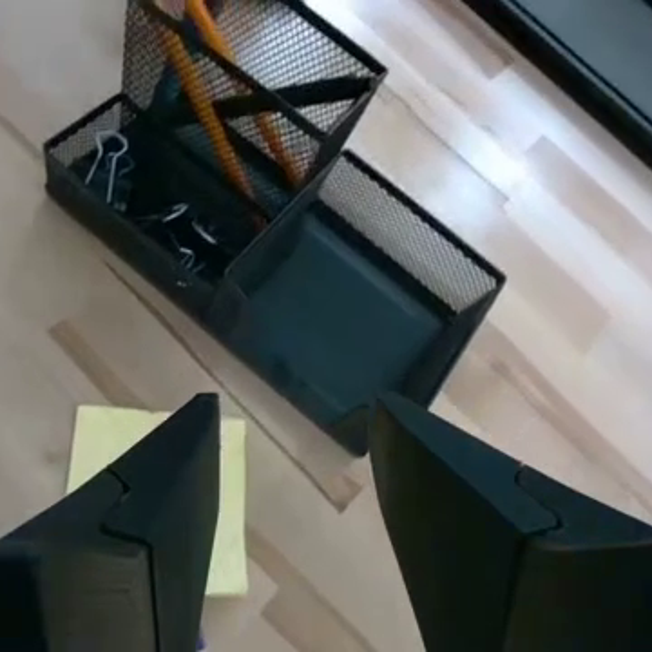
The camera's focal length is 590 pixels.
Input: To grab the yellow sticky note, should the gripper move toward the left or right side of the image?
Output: left
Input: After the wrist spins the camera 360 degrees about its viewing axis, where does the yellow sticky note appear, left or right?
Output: left
